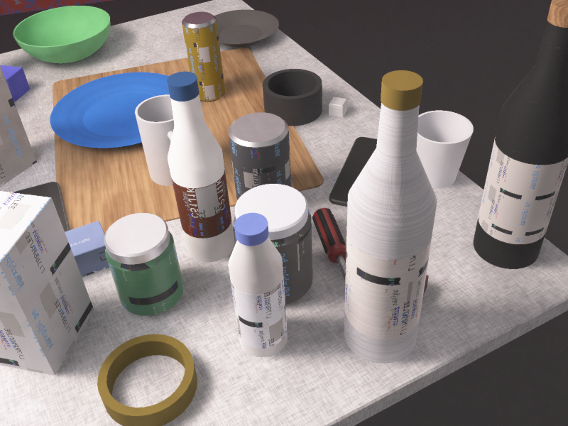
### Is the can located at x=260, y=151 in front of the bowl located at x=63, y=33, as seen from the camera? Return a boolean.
true

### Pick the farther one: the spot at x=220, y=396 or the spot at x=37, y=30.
the spot at x=37, y=30

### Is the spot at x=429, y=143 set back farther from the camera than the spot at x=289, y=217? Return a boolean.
true

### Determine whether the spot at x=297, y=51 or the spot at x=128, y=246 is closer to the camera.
the spot at x=128, y=246

